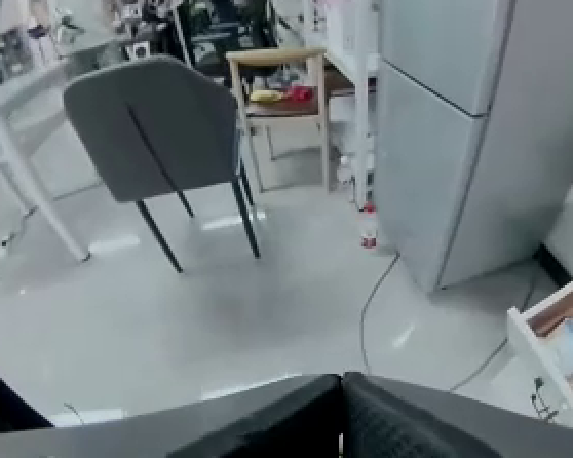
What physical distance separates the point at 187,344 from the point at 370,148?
1170 mm

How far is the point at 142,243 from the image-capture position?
5.222ft

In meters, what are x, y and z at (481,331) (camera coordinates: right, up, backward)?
(0.738, -0.410, -1.026)

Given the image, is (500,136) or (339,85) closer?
(500,136)

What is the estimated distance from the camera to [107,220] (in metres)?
1.753

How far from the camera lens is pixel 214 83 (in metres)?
0.832

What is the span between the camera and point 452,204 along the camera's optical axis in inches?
33.21

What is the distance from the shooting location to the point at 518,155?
2.392 feet

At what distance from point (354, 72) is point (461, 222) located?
2.527 feet

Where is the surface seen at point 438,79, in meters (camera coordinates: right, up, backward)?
(0.412, 0.418, -0.736)

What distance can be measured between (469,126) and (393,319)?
0.773 m

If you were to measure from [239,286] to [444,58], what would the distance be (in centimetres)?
113.6

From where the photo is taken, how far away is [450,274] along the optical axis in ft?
3.565

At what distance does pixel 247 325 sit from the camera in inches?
47.20

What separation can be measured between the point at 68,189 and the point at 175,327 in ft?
4.928

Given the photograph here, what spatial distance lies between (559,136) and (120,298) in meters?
1.822

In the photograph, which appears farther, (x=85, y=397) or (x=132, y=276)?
(x=132, y=276)

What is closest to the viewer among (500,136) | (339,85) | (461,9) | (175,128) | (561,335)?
(561,335)

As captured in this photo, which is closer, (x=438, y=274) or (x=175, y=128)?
(x=175, y=128)

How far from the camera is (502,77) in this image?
1.803 ft

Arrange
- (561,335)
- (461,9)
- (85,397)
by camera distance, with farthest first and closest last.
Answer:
(85,397), (461,9), (561,335)

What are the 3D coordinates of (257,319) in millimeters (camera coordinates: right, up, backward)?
(-117, -356, -1215)

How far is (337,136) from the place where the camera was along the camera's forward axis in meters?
1.805
